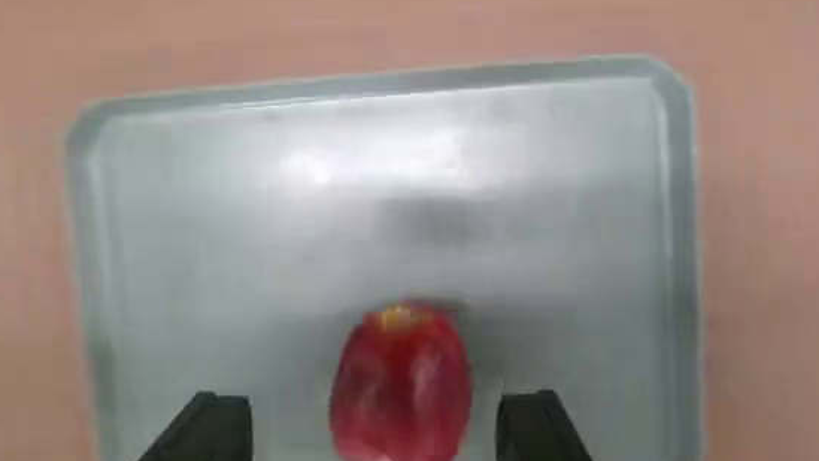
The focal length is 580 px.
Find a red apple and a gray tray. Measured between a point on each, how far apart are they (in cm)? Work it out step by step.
Red apple: at (400, 391), depth ≈ 26.0 cm
Gray tray: at (381, 185), depth ≈ 32.8 cm
Gap across the image ≈ 9.8 cm
Depth gap = 32.8 − 26.0 = 6.8 cm
Straight-line distance = √(gap across the image² + depth gap²) = √(9.8² + 6.8²) = 11.9 cm
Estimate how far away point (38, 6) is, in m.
0.33
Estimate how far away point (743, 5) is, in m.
0.31
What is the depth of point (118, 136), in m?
0.34
